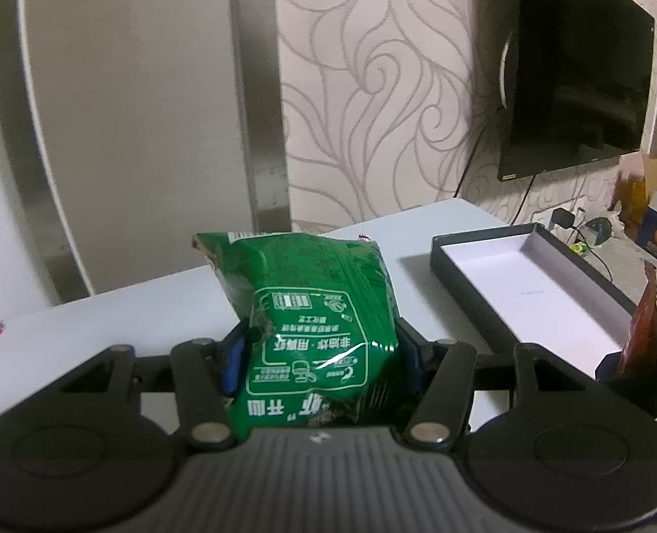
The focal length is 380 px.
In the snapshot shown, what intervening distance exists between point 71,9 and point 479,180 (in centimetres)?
80.5

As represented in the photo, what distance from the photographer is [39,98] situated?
311 millimetres

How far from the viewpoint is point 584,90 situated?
65.9 cm

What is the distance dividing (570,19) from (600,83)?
9.61 inches

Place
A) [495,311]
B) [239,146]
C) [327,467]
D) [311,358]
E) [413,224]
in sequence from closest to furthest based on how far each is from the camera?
1. [327,467]
2. [311,358]
3. [495,311]
4. [239,146]
5. [413,224]

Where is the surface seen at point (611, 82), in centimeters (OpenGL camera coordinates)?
(78.0, 48.0, -70.0)

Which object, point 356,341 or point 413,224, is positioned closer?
point 356,341

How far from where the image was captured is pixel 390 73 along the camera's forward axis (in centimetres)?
54.7

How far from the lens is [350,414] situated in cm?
10.8

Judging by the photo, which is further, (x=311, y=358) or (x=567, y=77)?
(x=567, y=77)

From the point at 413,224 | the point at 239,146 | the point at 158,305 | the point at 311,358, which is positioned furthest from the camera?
the point at 413,224

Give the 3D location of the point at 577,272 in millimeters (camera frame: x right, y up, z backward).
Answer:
(298, -13, -373)

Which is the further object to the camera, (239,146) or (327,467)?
(239,146)

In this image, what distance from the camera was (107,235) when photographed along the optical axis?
442 millimetres

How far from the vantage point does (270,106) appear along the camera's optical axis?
0.44 metres

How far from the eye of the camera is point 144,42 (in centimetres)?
33.9

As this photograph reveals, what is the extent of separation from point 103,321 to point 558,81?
2.948 ft

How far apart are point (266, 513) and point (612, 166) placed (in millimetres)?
1511

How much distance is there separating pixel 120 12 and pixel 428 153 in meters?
0.57

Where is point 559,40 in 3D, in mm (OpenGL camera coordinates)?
(482, 451, -550)

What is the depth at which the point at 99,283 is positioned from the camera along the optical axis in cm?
47.1

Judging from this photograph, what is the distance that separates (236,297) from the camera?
126 mm

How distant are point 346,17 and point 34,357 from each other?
61.3 centimetres
